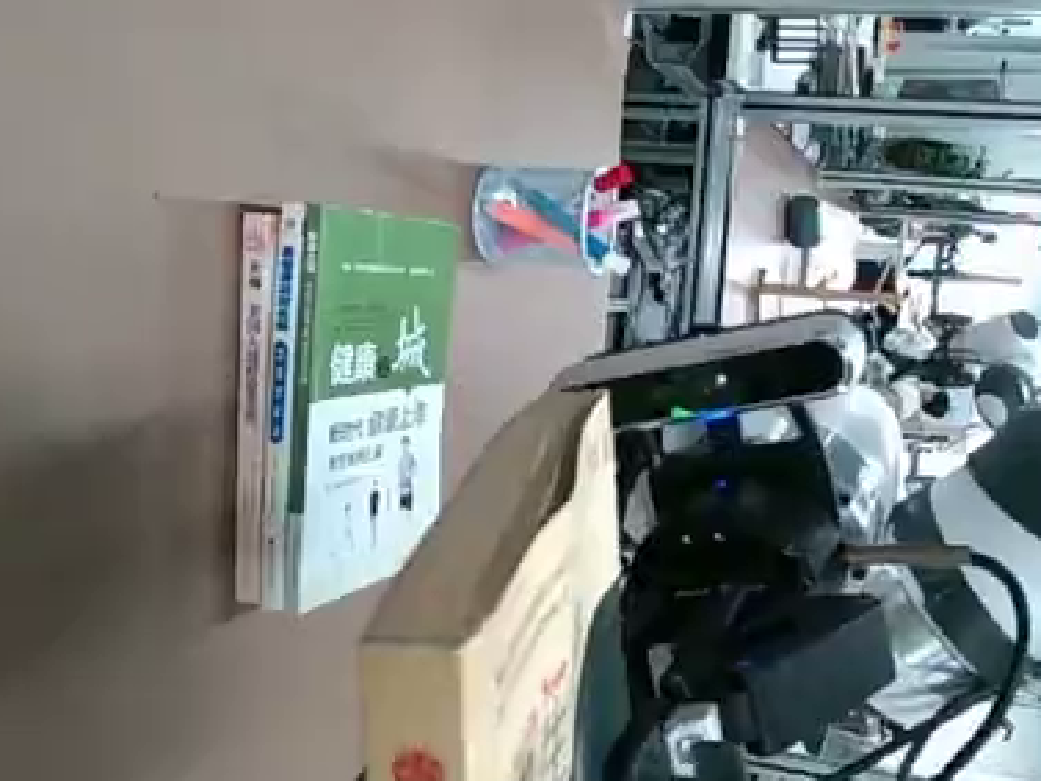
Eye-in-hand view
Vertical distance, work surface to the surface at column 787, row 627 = 34.1 centimetres
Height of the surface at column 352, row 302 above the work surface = 4.3 centimetres
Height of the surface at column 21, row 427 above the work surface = 0.0 centimetres
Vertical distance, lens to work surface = 38.1 centimetres
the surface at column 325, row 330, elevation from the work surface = 4.2 centimetres
